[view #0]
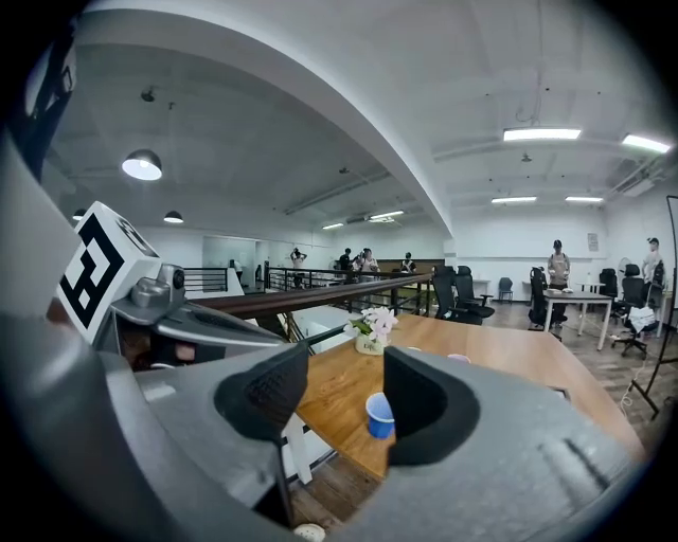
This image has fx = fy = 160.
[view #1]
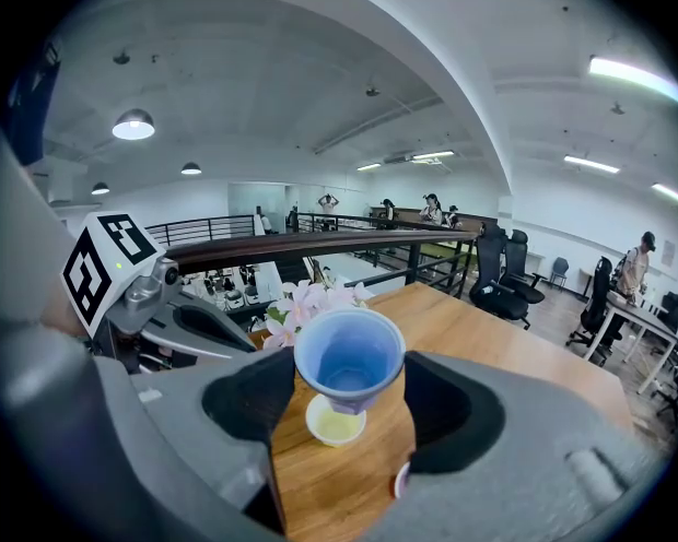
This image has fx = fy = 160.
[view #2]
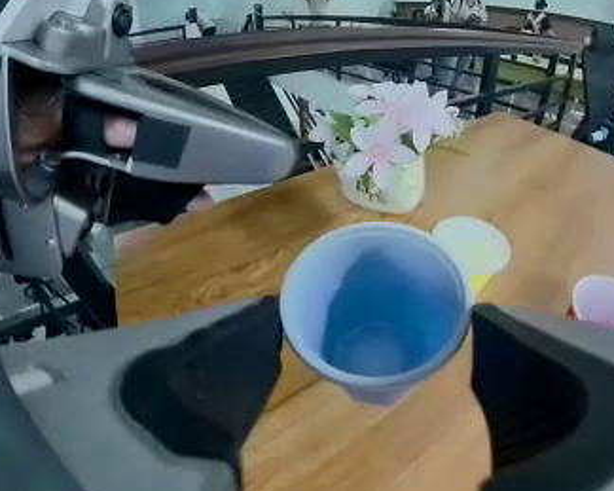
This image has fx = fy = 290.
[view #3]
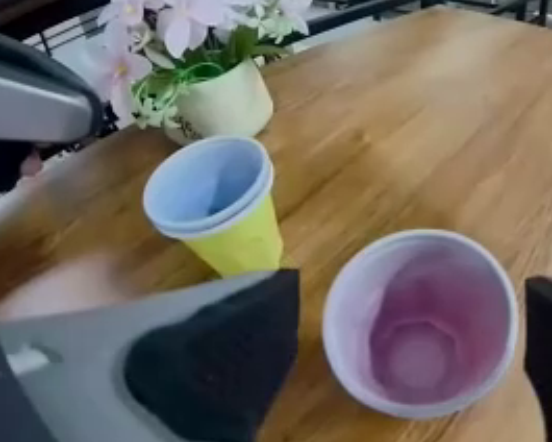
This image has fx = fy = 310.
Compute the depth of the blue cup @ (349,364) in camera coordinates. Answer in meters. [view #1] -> 0.12
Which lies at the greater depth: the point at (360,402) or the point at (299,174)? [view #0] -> point at (299,174)
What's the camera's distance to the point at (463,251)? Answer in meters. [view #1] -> 1.67
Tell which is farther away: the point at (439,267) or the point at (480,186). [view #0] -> point at (480,186)
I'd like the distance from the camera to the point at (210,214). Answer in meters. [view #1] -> 4.27
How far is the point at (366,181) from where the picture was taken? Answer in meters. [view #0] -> 3.80
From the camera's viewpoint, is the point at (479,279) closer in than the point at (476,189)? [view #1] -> yes
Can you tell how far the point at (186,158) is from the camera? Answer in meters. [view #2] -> 0.12
